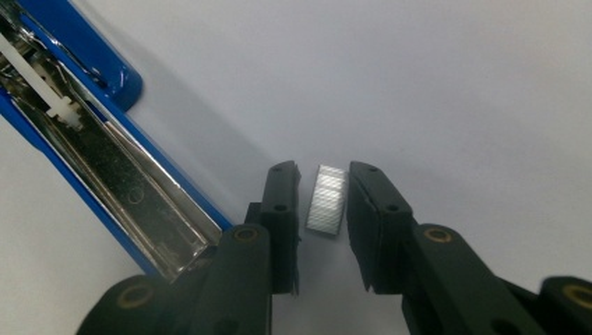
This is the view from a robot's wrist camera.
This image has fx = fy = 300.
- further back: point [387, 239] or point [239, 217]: point [239, 217]
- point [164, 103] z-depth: 131 millimeters
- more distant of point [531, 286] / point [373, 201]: point [531, 286]
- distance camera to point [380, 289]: 73 millimeters
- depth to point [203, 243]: 74 millimeters
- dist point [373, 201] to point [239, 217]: 62 millimeters
